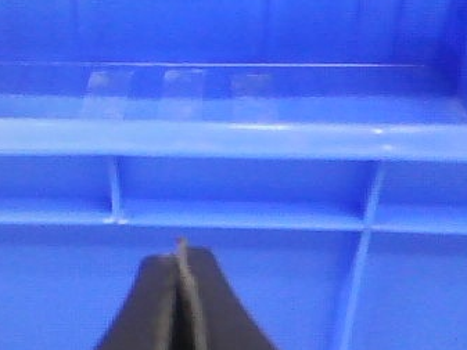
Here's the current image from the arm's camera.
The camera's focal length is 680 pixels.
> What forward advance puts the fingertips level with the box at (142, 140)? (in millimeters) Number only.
59
